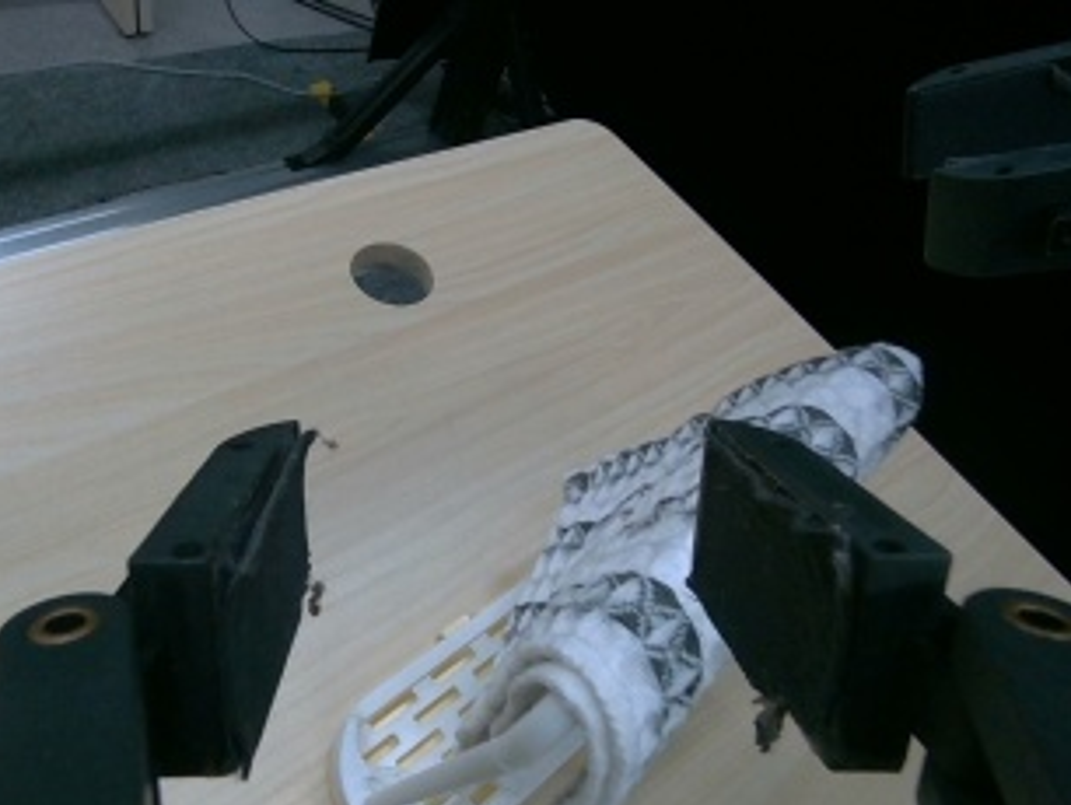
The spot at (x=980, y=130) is 9.5 inches above the table.
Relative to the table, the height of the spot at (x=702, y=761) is 0.0 inches.
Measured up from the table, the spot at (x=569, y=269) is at 0.0 inches.
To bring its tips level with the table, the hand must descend 8.7 inches.
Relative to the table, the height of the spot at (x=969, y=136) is 9.4 inches.
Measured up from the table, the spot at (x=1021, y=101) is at 9.8 inches.
